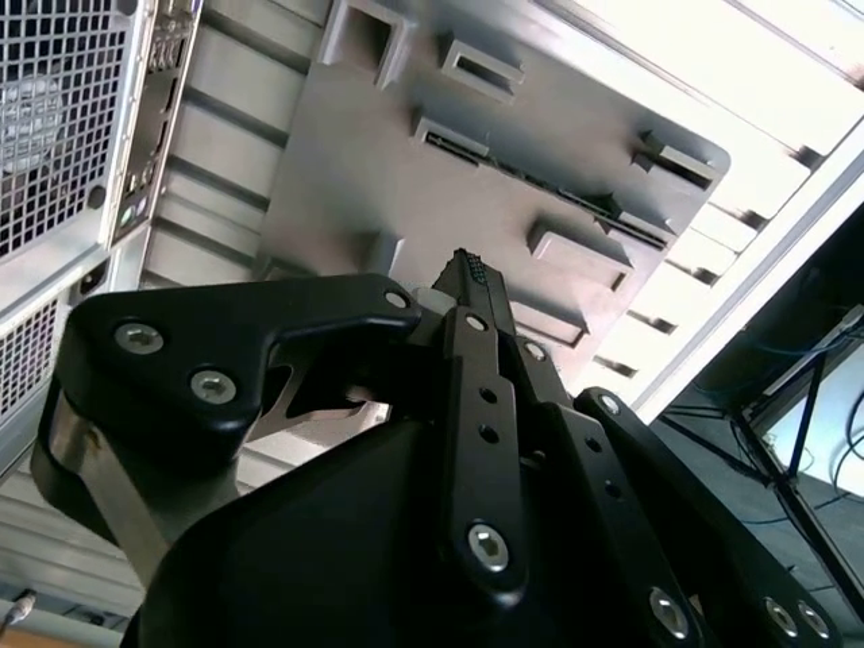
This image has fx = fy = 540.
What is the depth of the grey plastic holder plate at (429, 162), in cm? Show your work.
Real size ≈ 21.5 cm
Edges: (299, 105), (662, 257)
Size in pixels = √((662 − 299)² + (257 − 105)²) = 394 px
Distance = focal length × real size / size in pixels = 540 × 21.5 / 394 = 29.5 cm
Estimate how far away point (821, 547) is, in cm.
99.6
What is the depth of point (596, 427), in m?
0.102
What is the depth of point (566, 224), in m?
0.297
